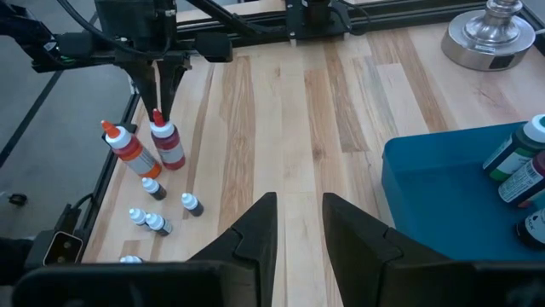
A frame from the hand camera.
<question>If the robot shifts sideways to the camera's left, does it go toward or away from the white cap near <150, 183>?</question>
<answer>Toward.</answer>
<question>Splitting the photo down the middle, which half would be wrong to throw away if the white cap near <150, 183> is needed, left or right?</question>
<answer>Left.</answer>
